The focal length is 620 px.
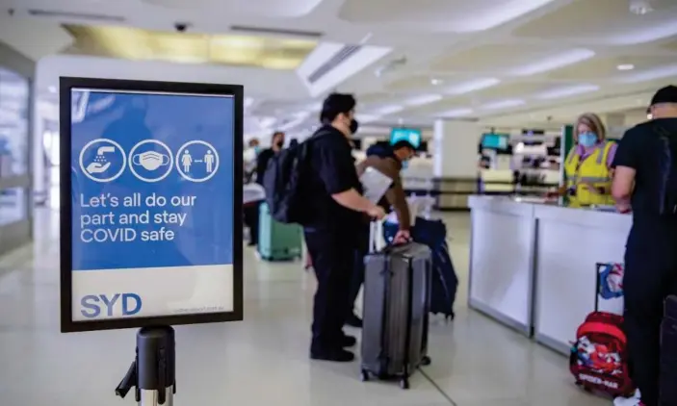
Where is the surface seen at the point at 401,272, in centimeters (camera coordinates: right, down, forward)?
(34, 38, 334)

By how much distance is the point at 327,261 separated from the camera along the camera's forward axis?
364cm

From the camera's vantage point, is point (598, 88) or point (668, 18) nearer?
point (668, 18)

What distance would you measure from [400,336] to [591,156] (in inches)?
92.6

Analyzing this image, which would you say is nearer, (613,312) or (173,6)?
(613,312)

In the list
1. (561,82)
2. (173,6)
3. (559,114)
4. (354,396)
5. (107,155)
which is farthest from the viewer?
(559,114)

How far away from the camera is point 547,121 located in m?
17.9

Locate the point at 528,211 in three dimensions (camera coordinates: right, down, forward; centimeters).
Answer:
(136, 6, 446)

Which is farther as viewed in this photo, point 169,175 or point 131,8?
point 131,8

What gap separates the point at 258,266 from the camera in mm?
7414

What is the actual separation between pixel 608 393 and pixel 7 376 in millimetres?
3249

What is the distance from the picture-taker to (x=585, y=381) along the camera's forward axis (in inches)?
132

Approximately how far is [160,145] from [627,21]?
5.98m

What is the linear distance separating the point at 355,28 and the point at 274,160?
2.94m

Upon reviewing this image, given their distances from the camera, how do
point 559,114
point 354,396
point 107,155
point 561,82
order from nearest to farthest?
point 107,155 → point 354,396 → point 561,82 → point 559,114

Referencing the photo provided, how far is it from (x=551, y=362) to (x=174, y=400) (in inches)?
90.3

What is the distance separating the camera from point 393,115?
17188 millimetres

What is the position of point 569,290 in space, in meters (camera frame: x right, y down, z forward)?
(1.50, 0.56, 4.02)

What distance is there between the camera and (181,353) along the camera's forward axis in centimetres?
388

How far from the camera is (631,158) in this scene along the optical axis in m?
2.81

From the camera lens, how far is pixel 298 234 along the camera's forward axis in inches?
311

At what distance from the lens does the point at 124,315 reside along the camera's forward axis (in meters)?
1.48

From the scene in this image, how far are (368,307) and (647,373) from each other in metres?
1.39
